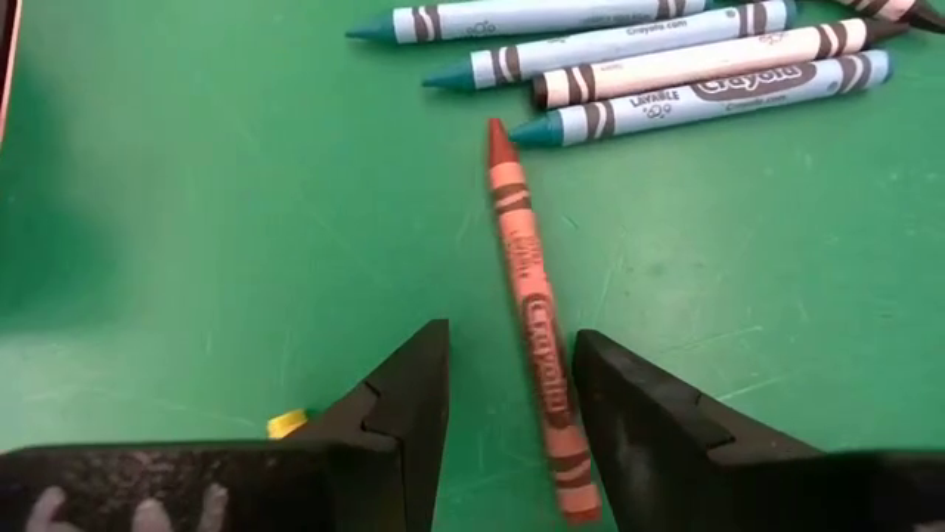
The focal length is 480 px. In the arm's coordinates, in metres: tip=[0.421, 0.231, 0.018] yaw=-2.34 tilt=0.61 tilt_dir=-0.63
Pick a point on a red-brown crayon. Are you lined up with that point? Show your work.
Red-brown crayon: pixel (532, 318)
Where the gripper would land, going straight down: (523, 349)
Error right in the picture ~ 0.002 m
Error up in the picture ~ 0.006 m
Picture right, in the arm's axes = (cos(yaw), sin(yaw)) = (cos(-2.34), sin(-2.34)) = (-0.696, -0.718)
Picture up, in the arm's axes = (-sin(yaw), cos(yaw)) = (0.718, -0.696)
Move = error right * picture right + error up * picture up = 0.002 * (-0.696, -0.718) + 0.006 * (0.718, -0.696) = (0.003, -0.006) m
Target = tip + move = (0.421, 0.231) + (0.003, -0.006) = (0.424, 0.225) m
Length of the move = sqrt(0.003**2 + (-0.006)**2) = 0.007 m
Lined up (within 0.02 m)? 0.007 < 0.02, so yes
